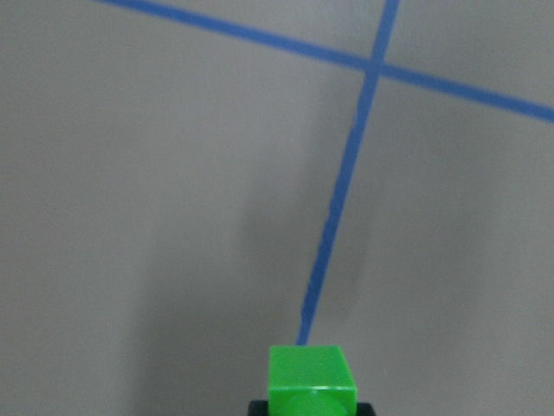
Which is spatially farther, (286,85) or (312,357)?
(286,85)

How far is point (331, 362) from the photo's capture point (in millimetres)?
158

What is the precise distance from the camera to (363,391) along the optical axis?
0.27m

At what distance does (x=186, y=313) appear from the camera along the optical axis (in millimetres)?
282

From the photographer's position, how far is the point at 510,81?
28.5 cm

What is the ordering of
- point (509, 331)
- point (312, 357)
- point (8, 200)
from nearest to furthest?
point (312, 357) < point (509, 331) < point (8, 200)

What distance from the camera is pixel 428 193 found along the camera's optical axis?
0.28 metres

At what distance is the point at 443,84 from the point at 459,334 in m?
0.17

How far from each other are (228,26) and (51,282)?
0.744 ft

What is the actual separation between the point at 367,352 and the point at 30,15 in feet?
1.16

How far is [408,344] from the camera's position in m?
0.27

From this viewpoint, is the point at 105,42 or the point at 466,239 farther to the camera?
the point at 105,42

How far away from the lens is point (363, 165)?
0.28 m

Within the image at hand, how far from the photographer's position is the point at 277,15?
29.6 cm

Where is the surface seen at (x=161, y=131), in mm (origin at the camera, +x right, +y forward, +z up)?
(-86, 294, 55)

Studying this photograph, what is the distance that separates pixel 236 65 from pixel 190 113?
0.163 ft

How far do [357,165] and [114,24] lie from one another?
210mm

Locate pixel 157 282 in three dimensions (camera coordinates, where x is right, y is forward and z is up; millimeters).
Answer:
(-85, 285, -54)

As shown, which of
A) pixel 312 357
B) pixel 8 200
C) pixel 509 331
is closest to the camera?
pixel 312 357

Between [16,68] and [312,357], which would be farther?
[16,68]

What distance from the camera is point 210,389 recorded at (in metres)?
0.28

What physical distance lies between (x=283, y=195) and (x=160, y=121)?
106 mm

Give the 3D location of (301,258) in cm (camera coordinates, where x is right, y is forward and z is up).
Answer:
(1.7, 28.2, -3.7)
